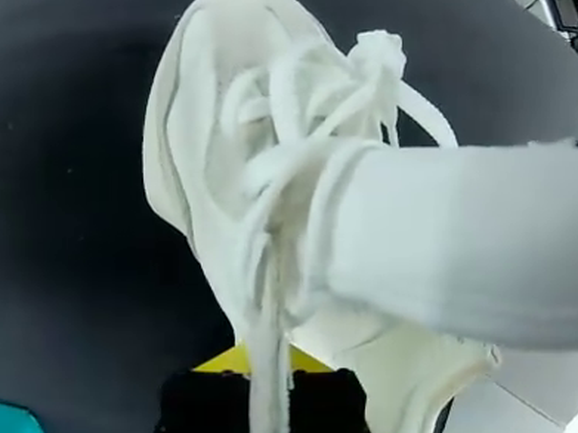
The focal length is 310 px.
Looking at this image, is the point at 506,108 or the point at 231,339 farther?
the point at 506,108

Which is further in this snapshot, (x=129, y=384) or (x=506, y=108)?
(x=506, y=108)

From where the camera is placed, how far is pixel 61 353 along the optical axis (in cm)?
16.6

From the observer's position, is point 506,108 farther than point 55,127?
Yes

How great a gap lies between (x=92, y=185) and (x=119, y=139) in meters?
0.033

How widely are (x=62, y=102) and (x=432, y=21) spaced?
291 millimetres

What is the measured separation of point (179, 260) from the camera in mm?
181

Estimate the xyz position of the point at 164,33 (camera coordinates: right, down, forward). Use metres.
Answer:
(-0.077, -0.119, 0.164)

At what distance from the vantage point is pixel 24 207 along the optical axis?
15.2cm

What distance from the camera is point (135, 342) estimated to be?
17.9 cm

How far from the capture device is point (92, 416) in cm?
17.4

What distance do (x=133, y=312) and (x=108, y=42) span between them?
18.1 cm

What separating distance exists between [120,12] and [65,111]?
7.7cm

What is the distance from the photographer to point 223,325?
0.628 ft

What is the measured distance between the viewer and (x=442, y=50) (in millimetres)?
213

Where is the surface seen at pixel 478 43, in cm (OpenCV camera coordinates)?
(18.4, -16.5, 22.3)

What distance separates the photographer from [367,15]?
0.194 metres
